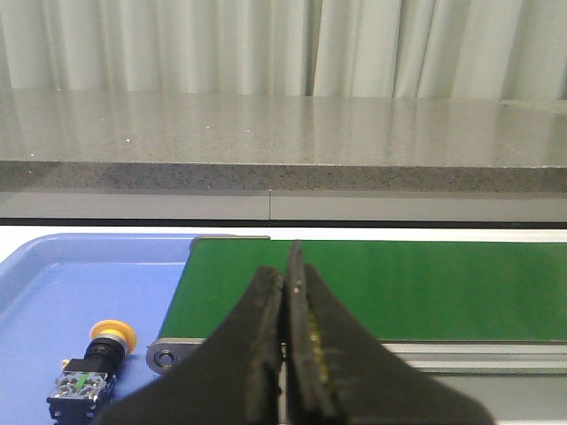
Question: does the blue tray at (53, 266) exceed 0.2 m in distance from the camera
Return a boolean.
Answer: true

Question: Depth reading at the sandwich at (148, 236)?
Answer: I don't see the sandwich anywhere in the frame.

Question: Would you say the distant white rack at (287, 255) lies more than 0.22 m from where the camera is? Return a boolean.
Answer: The camera can't see the distant white rack from here.

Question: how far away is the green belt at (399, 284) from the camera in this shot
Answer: 0.371 m

